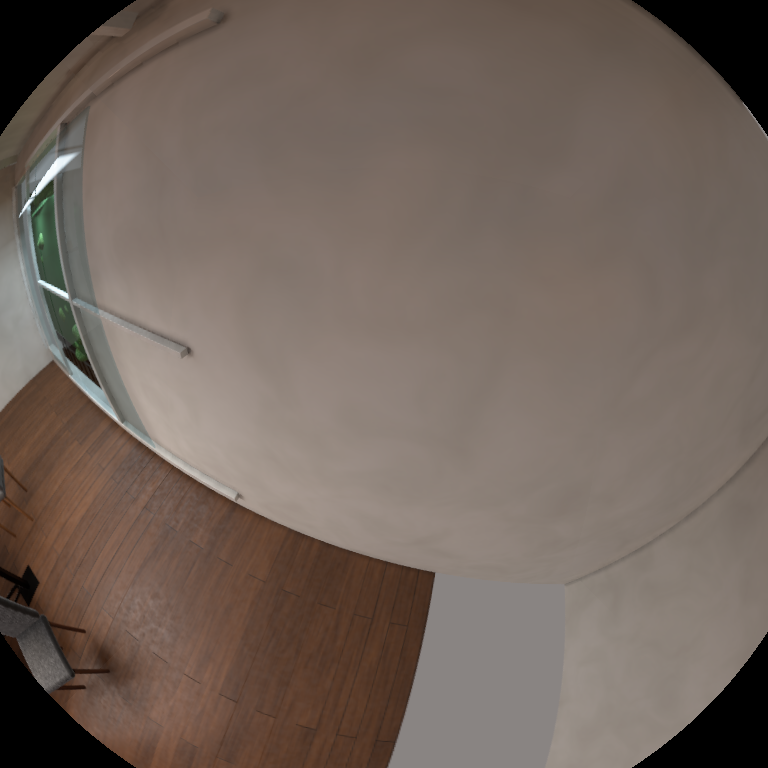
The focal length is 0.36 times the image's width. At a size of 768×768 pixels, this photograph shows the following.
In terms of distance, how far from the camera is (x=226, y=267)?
65.5 cm

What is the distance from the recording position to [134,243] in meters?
0.644

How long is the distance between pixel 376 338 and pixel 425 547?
137.0 cm

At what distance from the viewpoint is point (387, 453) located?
0.963 metres

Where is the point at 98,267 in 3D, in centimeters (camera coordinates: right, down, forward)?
(-142.2, -58.0, 74.5)

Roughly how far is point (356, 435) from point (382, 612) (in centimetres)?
151.4

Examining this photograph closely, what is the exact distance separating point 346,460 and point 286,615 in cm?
135.8

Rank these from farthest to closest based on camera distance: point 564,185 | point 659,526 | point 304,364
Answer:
point 659,526
point 304,364
point 564,185

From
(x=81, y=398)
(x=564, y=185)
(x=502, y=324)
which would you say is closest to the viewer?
(x=564, y=185)

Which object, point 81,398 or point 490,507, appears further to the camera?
point 81,398

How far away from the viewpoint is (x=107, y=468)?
150.7 cm

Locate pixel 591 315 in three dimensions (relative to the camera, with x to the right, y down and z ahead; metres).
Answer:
(0.496, -0.164, 0.515)

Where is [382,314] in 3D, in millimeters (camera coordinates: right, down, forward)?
(-4, -168, 653)

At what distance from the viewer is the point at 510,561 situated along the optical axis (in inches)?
56.32

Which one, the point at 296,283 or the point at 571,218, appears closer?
the point at 571,218

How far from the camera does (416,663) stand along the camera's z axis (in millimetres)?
1178

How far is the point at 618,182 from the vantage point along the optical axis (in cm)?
31.6

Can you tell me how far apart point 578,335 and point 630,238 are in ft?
0.923

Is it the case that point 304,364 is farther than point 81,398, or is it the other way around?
point 81,398

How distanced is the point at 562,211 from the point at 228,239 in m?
0.820

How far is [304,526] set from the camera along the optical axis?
1681mm

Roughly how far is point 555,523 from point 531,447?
0.661 m

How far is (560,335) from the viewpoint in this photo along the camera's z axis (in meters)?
0.568
